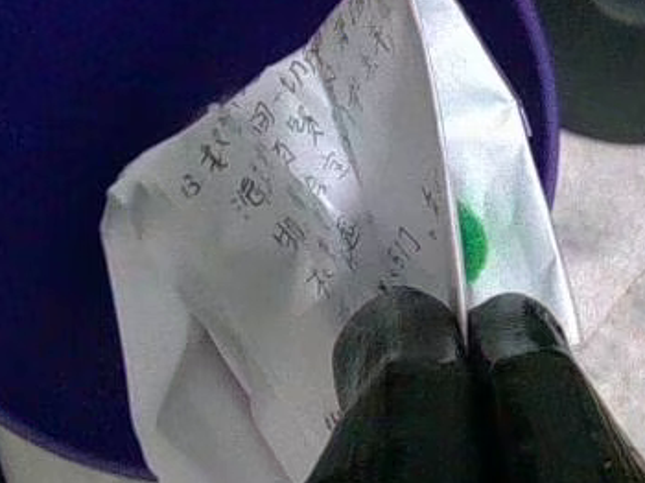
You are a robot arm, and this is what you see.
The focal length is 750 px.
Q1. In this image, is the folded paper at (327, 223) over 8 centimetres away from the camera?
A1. Yep.

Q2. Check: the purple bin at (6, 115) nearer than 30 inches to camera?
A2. Yep.

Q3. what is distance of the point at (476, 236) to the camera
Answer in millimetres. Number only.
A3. 123

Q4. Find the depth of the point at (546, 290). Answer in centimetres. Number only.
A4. 12.6

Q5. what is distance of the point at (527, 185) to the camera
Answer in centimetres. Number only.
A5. 13.1

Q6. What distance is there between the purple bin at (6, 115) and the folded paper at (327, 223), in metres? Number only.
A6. 0.277

